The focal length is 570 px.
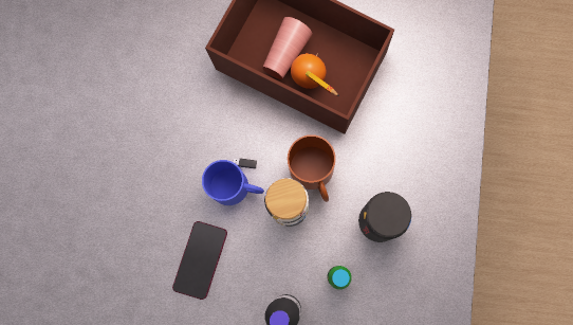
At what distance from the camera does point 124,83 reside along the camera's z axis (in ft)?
4.014

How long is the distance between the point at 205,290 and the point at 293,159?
1.019 ft

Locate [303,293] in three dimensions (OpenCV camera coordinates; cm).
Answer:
(3.4, 25.9, 113.0)

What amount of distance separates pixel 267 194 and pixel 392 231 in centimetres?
22.9

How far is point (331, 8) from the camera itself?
1.141m

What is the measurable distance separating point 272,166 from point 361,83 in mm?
255

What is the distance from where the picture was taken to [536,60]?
6.287ft

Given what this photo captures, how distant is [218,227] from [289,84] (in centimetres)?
32.6

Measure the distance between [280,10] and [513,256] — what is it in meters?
1.130

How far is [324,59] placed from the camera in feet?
3.972

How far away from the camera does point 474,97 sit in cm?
118.5

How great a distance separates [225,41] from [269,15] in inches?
4.87

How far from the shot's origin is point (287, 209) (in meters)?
1.015

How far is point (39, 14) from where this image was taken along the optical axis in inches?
49.53

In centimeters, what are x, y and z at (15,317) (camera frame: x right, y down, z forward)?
(-51.8, 29.7, 114.9)

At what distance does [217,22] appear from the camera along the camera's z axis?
1.238 m

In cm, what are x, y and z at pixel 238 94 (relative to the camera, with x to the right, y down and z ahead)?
(-9.8, -14.0, 120.9)

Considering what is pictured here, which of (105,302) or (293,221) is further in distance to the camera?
(105,302)

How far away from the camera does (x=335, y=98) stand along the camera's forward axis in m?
1.195
